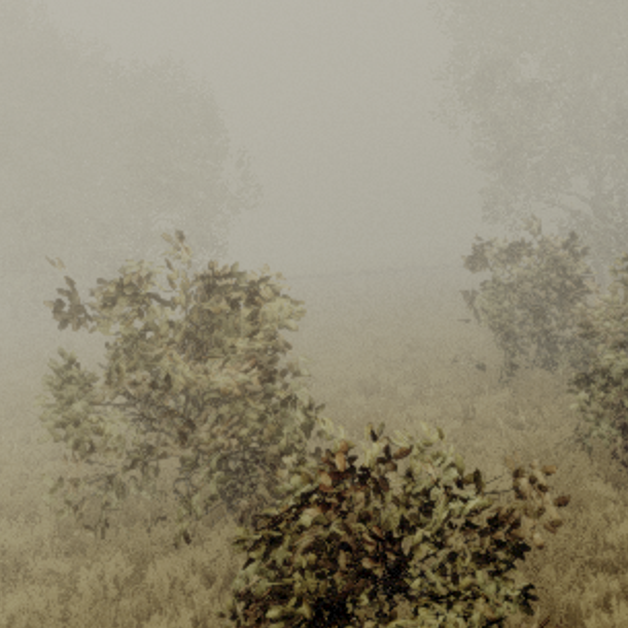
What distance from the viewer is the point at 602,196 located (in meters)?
29.1

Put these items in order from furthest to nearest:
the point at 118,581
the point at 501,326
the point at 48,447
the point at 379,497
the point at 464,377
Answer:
the point at 464,377, the point at 501,326, the point at 48,447, the point at 118,581, the point at 379,497

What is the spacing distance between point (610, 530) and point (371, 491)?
3891 millimetres

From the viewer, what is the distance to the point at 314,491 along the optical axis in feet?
15.1

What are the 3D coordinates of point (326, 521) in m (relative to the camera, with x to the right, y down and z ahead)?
(0.09, 1.22, 4.26)

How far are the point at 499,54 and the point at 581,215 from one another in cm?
790

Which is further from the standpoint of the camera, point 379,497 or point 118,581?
point 118,581

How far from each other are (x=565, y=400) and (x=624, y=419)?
120 inches

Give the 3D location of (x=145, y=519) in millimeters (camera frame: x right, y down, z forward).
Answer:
(-2139, 2550, 9158)

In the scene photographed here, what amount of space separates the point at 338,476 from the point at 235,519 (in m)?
5.09

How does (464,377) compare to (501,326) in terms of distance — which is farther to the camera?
(464,377)

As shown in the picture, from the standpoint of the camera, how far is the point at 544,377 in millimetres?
14217

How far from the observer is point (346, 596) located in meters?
4.41

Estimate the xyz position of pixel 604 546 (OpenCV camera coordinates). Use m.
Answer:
(3.21, 2.47, 7.56)

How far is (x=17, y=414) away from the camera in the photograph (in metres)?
15.6

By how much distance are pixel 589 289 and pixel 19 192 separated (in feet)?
85.5

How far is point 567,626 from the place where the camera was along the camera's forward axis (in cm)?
678

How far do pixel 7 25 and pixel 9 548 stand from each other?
1061 inches

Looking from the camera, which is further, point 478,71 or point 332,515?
point 478,71

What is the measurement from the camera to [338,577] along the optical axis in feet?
13.7

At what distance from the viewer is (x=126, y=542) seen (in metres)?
7.87

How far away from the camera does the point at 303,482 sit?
180 inches

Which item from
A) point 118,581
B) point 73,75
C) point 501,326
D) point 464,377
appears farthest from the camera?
point 73,75
